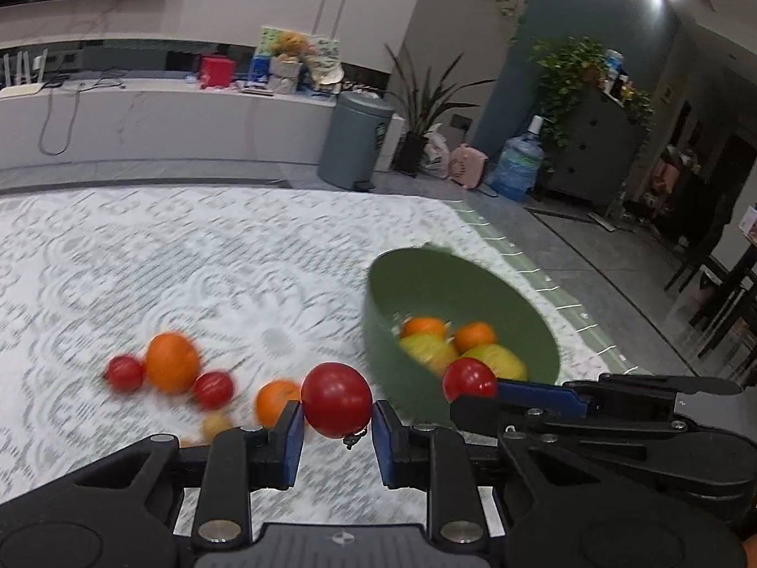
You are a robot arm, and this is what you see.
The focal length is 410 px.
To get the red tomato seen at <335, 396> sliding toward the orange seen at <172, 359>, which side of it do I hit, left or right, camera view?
right
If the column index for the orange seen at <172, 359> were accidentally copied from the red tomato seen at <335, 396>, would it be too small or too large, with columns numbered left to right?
too large
